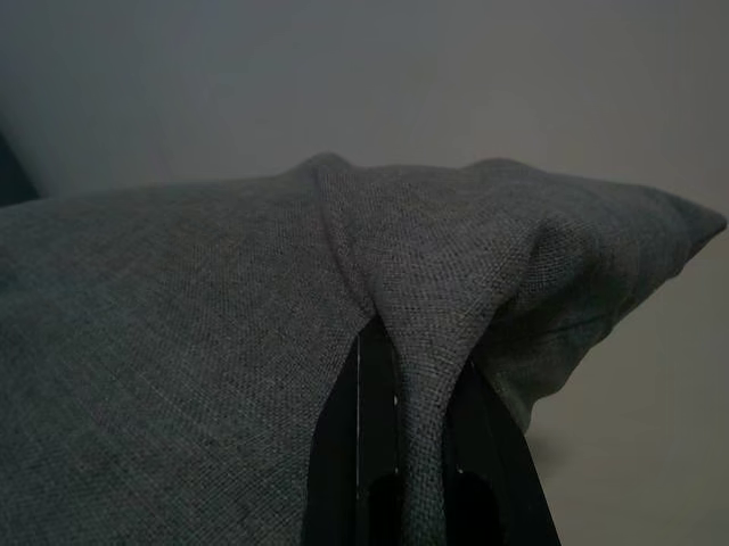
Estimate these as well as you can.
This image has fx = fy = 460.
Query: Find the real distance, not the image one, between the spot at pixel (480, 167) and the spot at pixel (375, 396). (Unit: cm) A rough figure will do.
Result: The spot at pixel (375, 396) lies at a distance from the spot at pixel (480, 167) of about 10cm.
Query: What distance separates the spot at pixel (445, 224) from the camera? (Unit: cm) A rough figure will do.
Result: From the viewpoint of this photo, the spot at pixel (445, 224) is 11cm away.
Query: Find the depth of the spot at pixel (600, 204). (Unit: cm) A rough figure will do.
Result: The z-distance from the camera to the spot at pixel (600, 204) is 13cm.
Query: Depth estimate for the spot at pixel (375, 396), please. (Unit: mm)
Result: Looking through the camera, the spot at pixel (375, 396) is about 76mm away.
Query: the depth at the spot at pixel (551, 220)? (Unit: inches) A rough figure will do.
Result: Relative to the camera, the spot at pixel (551, 220) sits at a depth of 4in.
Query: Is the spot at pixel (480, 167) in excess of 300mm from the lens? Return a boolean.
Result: False
